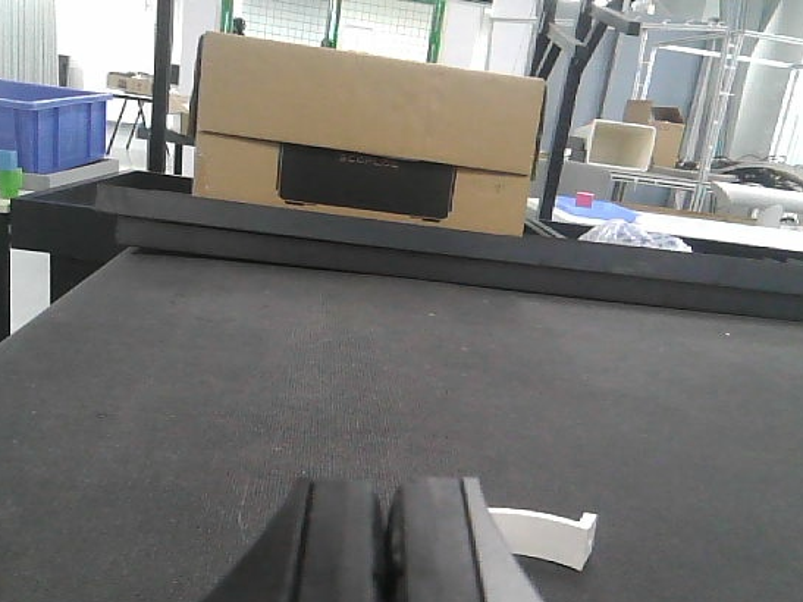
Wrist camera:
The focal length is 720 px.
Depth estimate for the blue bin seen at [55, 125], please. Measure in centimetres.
156.8 centimetres.

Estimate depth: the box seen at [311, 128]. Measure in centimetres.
96.6 centimetres.

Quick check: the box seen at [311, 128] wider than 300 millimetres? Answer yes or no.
No.

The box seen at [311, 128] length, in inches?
17.9 inches.

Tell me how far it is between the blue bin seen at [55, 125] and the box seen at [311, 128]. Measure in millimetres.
866 millimetres.

